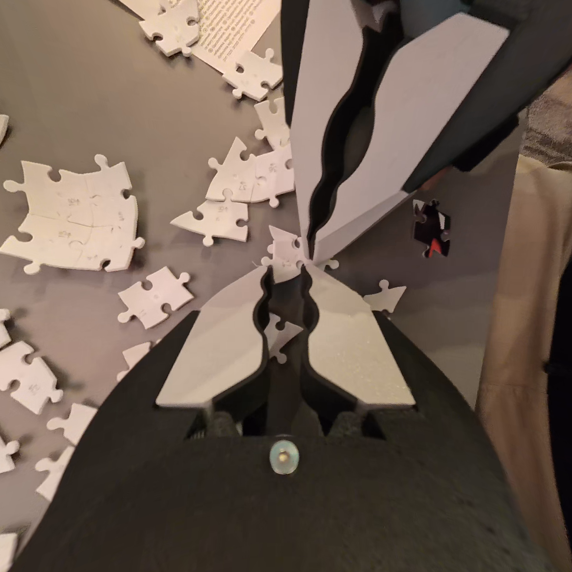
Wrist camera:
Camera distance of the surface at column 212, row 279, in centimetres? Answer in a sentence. That's 14.1 cm.
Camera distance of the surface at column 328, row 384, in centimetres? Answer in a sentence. That's 6.7 cm.
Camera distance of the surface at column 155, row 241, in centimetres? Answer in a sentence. That's 13.8 cm.
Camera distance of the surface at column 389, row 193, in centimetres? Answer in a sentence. That's 8.9 cm.
